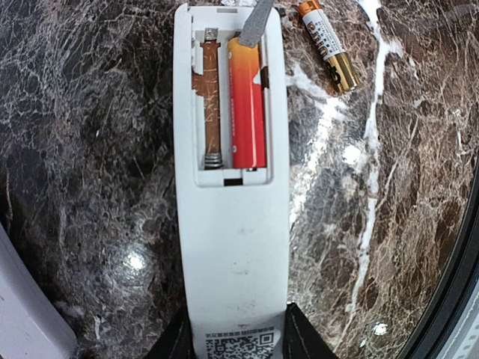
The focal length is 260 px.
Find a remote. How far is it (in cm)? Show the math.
Location: (235, 246)
Edges: (175, 181), (288, 178)
Apparent span = √((288 − 175)² + (181 − 178)²) = 113 px
Physical span ≈ 3.4 cm
Distance from the camera = focal length × physical span / apparent span = 260 × 3.4 / 113 = 7.8 cm
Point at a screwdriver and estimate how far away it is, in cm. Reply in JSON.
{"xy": [254, 22], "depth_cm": 7.1}
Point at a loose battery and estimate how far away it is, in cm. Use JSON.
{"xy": [328, 45], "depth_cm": 9.0}
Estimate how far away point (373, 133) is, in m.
0.103
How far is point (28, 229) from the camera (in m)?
0.089
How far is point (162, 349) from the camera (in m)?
0.062
